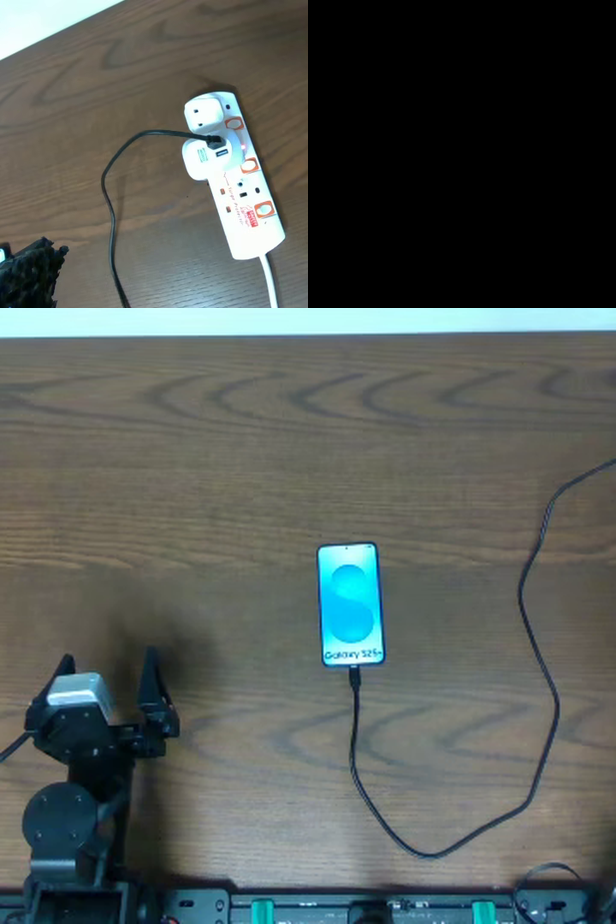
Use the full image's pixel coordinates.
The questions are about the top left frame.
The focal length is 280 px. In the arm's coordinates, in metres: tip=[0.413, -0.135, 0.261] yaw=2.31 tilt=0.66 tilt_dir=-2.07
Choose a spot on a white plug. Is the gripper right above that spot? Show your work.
White plug: pixel (203, 160)
Going straight down, the gripper lands at: (236, 221)
Error right in the picture: about -0.031 m
Error up in the picture: about 0.068 m
Picture right, in the arm's axes = (cos(yaw), sin(yaw)) = (cos(2.31), sin(2.31)) = (-0.674, 0.739)
Picture up, in the arm's axes = (-sin(yaw), cos(yaw)) = (-0.739, -0.674)
Move = error right * picture right + error up * picture up = -0.031 * (-0.674, 0.739) + 0.068 * (-0.739, -0.674) = (-0.029, -0.069) m
Target = tip + move = (0.413, -0.135) + (-0.029, -0.069) = (0.384, -0.204) m
Length of the move = sqrt((-0.029)^2 + (-0.069)^2) = 0.075 m
Lined up (within 0.02 m)? 0.075 >= 0.02, so no
